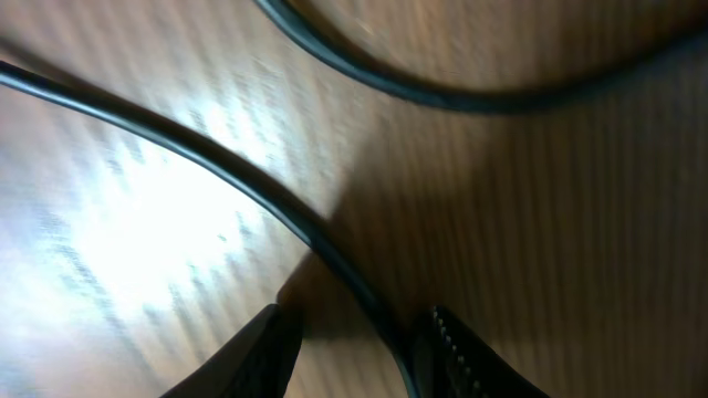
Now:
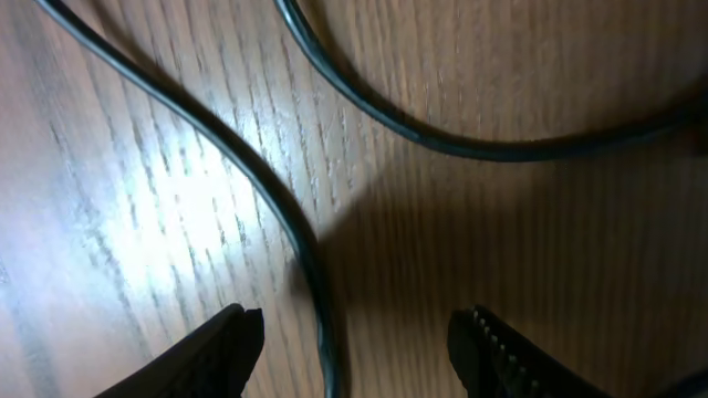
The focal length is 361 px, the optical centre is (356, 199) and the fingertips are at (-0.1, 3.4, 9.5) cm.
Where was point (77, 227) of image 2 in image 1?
[39, 246]
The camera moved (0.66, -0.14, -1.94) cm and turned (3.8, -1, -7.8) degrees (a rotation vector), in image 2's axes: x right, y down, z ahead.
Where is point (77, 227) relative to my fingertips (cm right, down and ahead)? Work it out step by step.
Same point in image 1: (39, 246)
Lens distortion: small
With the camera's turn undone = (39, 246) rotated by (-3.8, 1, 7.8) degrees = (43, 227)
Shift in x = 43 - 77 = -34 px
Pixels from centre = 43 - 356 = -313 px
Depth = (focal length * move right - pixels from centre * move ahead) / shift = (361 * 0.66 - (-313) * (-1.94)) / (-34) = (238.26 - 607.22) / (-34) = -368.96 / (-34) = 10.9 cm
Right of the camera = (x - centre x) * depth / focal length = (77 - 356) * 10.9 / 361 = -8.4 cm
Down from the camera = (y - centre y) * depth / focal length = (227 - 199) * 10.9 / 361 = 0.8 cm
From the fingertips = (right, down, depth) - fingertips = (-8.4, 0.8, 10.9) - (-0.1, 3.4, 9.5) = (-8.3, -2.6, 1.4) cm
Between the fingers? no
